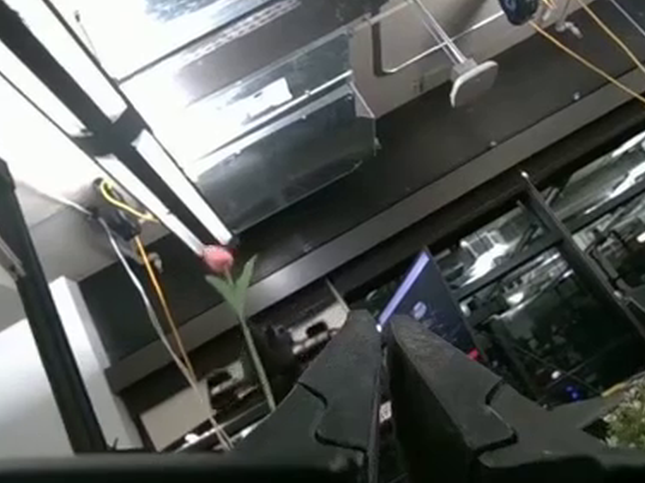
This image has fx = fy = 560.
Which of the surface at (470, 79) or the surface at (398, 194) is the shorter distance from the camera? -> surface at (470, 79)
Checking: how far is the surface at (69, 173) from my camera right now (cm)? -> 316
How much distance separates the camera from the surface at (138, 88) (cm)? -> 237
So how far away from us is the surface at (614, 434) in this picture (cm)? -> 66
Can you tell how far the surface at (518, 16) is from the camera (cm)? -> 336
